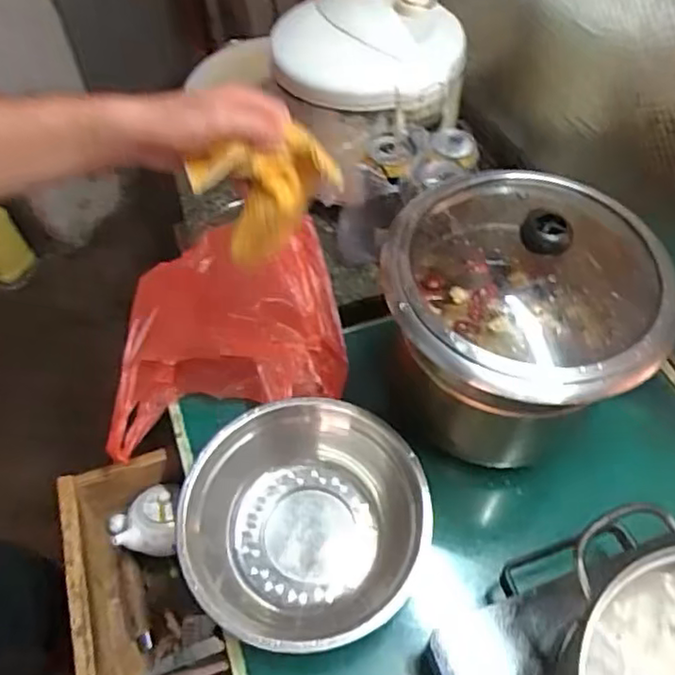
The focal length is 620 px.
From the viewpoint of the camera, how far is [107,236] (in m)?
2.102

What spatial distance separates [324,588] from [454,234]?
15.38 inches

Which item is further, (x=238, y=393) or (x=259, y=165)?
(x=238, y=393)

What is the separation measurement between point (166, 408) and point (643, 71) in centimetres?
67.7

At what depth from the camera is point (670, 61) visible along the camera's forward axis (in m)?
0.667

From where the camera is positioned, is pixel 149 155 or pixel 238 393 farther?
pixel 238 393

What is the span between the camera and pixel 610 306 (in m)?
0.521

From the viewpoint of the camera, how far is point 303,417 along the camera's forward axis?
2.180 feet

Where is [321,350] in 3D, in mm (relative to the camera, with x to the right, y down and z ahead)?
(-20, 15, 764)

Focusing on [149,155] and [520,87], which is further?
[520,87]

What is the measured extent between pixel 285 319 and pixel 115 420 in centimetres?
22.0

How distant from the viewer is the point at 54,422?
4.931ft

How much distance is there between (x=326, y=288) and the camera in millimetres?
792

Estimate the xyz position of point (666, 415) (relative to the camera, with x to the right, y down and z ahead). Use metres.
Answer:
(0.380, 0.090, 0.718)

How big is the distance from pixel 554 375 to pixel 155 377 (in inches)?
17.54

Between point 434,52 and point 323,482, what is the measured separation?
54.2 cm

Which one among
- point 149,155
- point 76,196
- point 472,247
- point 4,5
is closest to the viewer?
point 149,155

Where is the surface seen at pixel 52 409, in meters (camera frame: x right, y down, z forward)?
(-0.674, 0.169, 1.502)

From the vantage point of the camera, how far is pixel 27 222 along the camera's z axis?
1918 millimetres

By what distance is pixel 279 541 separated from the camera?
647 mm

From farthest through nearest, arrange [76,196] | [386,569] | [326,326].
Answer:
[76,196], [326,326], [386,569]

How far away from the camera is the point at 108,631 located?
740 mm

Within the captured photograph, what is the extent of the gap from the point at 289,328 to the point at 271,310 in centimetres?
3.0
